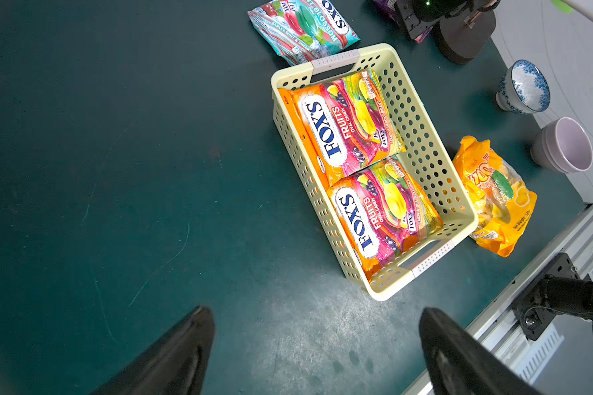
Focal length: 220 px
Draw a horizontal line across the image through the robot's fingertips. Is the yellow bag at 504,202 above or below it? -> above
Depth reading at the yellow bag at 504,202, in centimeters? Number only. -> 39.0
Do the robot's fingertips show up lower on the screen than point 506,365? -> no
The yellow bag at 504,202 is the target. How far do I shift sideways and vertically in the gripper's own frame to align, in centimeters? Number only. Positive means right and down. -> +32.6, +10.1
